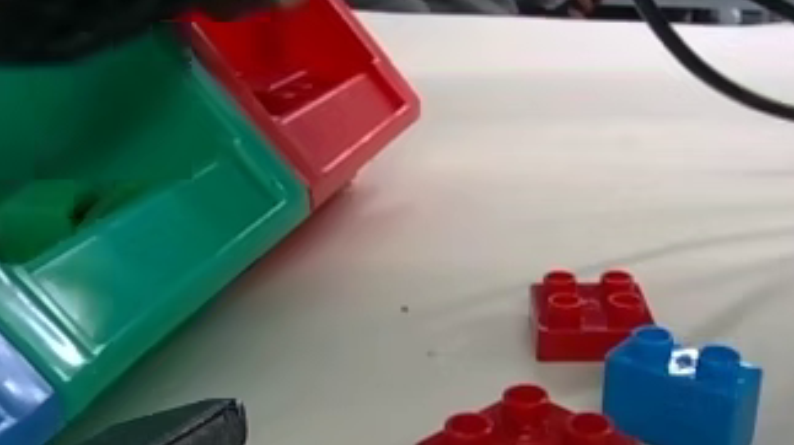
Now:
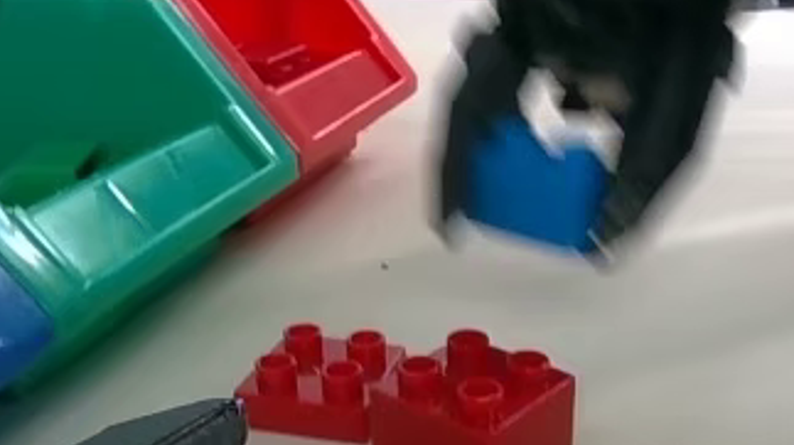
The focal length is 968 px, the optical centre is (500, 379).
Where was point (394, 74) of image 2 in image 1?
[398, 99]
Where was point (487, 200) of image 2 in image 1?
moved
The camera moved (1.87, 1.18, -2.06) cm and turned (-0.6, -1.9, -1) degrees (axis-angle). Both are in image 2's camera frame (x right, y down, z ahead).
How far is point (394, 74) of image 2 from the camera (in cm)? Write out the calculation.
Same point in image 1: (398, 99)
Lens distortion: small
With the camera's turn undone = (398, 99) rotated by (0.6, 1.9, 1) degrees = (435, 87)
Parallax in x = 435 − 394 = 41 px
Pixels from centre = 435 − 500 = -65 px
Depth = (focal length × move right − pixels from centre × move ahead) ÷ parallax = (968 × 1.87 − (-65) × (-2.06)) ÷ 41 = (1810.16 − 133.9) ÷ 41 = 1676.26 ÷ 41 = 40.9 cm
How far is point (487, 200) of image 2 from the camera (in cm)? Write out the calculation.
Same point in image 1: it moved, so can't triangulate
Depth ≈ 25.0 cm
